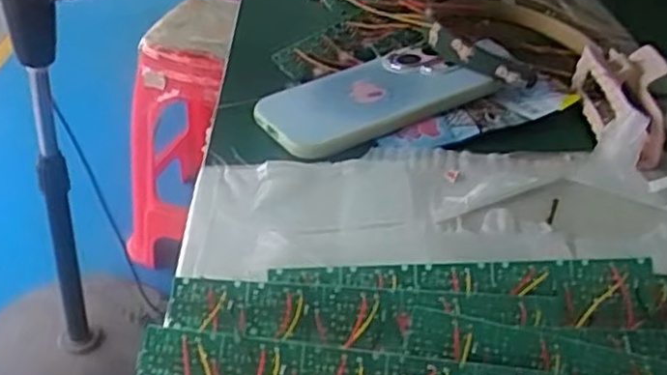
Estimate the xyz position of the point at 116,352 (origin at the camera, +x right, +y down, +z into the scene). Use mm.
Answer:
(-365, 278, 1228)

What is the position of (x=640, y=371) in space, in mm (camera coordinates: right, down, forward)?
(120, 72, 292)

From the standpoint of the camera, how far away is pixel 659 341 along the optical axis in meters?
0.312

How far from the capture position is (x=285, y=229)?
0.405m

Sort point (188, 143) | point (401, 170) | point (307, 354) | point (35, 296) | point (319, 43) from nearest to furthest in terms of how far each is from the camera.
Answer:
point (307, 354) < point (401, 170) < point (319, 43) < point (35, 296) < point (188, 143)

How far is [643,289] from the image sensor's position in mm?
336

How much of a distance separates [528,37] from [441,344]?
14.59 inches

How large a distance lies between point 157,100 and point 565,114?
0.920 meters

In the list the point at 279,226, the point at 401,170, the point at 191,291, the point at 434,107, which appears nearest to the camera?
the point at 191,291

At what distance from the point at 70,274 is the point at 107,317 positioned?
5.73 inches

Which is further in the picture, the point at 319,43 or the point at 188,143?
the point at 188,143

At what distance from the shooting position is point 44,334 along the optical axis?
1243 millimetres

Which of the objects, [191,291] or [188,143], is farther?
[188,143]

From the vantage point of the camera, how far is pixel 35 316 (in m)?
1.270

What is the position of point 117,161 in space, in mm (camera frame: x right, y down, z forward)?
(-507, -60, 1711)

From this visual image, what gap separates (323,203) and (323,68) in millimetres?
169

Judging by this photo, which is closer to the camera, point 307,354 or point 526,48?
point 307,354

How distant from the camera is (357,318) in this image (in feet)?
1.091

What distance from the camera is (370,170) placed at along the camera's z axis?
17.73 inches

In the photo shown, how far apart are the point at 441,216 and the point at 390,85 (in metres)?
0.140

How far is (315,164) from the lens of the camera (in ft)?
1.492

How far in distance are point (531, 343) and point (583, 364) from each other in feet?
0.070

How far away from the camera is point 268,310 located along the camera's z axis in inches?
13.16
